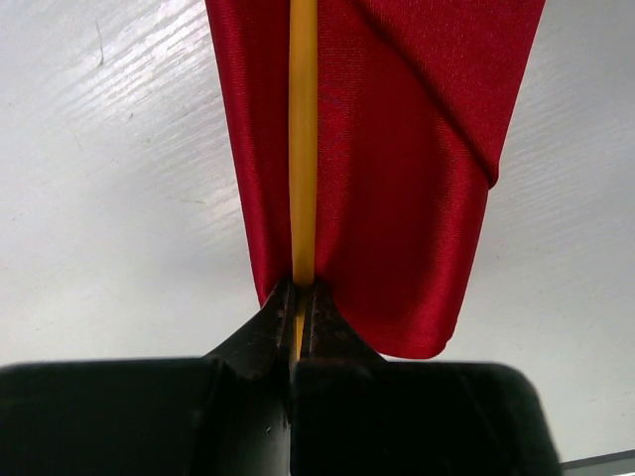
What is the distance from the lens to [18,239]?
15.8 cm

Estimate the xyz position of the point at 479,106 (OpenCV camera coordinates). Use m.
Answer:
(0.047, -0.041, 0.114)

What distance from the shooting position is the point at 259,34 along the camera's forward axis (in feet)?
0.342

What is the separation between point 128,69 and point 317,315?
0.094 metres

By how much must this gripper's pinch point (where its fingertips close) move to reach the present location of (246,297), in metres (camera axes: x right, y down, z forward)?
(-0.028, 0.008, 0.027)

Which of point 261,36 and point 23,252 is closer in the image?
point 261,36

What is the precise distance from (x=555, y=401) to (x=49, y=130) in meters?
0.278

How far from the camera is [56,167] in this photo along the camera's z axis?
0.453 ft

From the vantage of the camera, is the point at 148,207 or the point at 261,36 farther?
the point at 148,207

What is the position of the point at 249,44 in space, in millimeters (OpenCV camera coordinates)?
(-19, -54, 105)

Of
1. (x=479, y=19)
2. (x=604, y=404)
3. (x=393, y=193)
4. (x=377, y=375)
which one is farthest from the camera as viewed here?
(x=604, y=404)

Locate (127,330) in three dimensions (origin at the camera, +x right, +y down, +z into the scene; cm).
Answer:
(-9.6, 4.3, 19.1)

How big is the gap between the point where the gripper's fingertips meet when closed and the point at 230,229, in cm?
3.7

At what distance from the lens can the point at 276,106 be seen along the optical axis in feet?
0.372

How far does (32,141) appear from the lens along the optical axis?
132 mm

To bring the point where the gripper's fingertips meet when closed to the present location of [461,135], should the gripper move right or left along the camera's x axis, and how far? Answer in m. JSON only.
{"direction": "right", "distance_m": 0.049}

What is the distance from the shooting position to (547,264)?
161mm

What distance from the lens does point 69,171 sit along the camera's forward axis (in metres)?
0.139

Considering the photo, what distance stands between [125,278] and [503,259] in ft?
0.532

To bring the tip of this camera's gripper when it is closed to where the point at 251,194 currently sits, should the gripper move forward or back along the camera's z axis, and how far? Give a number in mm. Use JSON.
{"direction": "back", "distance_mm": 23}

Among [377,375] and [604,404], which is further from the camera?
[604,404]

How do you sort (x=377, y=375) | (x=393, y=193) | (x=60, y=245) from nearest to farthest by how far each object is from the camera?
(x=377, y=375)
(x=393, y=193)
(x=60, y=245)

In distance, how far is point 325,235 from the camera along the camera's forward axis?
0.136 m

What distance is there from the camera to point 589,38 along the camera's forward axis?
110 mm

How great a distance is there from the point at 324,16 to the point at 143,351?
180 mm

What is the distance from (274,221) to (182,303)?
7.8cm

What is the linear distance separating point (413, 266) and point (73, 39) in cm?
13.0
